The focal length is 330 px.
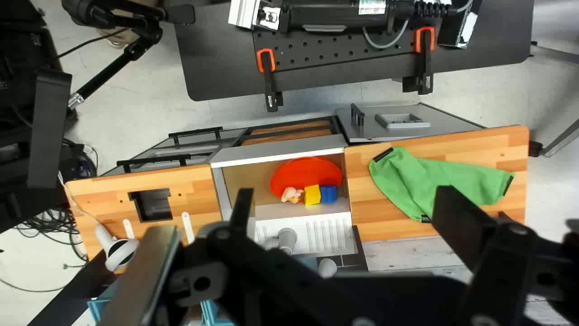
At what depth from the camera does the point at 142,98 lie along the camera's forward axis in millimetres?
1439

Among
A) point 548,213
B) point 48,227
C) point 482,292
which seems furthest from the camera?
point 48,227

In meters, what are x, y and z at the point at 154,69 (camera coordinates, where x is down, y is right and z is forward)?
(-0.398, -0.571, 1.396)

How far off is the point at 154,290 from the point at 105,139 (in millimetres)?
1646

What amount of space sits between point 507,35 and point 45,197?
5.344 feet

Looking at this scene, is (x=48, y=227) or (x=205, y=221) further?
(x=48, y=227)

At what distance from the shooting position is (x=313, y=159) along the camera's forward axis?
0.85 meters

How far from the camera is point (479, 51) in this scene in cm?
59.6

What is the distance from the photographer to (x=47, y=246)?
1734mm

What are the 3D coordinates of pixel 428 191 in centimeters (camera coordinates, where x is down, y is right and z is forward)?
(6.4, 32.1, 77.0)

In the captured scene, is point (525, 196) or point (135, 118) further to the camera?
point (135, 118)

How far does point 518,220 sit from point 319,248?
18.47 inches

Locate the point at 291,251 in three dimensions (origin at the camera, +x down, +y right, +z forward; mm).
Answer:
(216, 4, 822)

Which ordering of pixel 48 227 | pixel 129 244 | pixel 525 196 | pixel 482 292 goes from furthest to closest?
pixel 48 227
pixel 129 244
pixel 525 196
pixel 482 292

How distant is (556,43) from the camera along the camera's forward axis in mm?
1193

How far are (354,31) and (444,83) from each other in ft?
2.76

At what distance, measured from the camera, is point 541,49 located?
1.14m

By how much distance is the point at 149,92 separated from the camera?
4.684 feet

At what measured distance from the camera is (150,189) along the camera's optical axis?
2.861 ft

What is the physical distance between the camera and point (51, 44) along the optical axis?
4.495ft

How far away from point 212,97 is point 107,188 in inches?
17.29

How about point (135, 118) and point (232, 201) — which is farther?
point (135, 118)

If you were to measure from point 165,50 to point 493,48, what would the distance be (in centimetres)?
119.9
